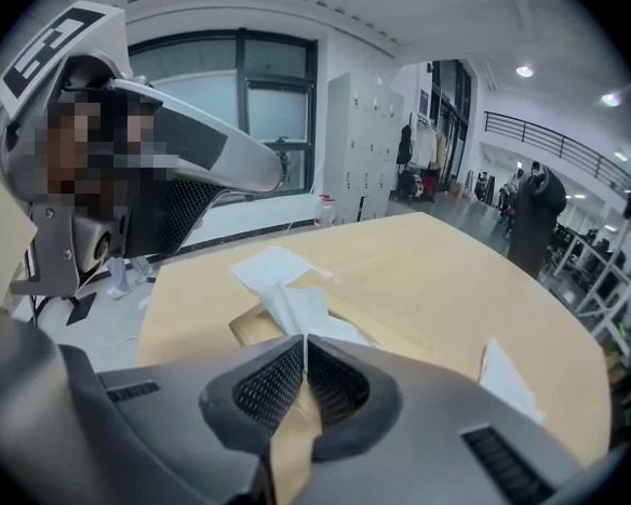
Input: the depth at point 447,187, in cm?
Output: Roughly 425.6 cm.
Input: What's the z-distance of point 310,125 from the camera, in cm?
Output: About 185.3 cm.
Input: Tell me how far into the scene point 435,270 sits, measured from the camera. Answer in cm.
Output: Estimated at 33.8 cm.
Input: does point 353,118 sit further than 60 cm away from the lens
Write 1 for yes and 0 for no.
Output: 1
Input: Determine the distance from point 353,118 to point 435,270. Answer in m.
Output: I get 1.746 m.
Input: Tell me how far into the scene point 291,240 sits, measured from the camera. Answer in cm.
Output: That's 40.2 cm.
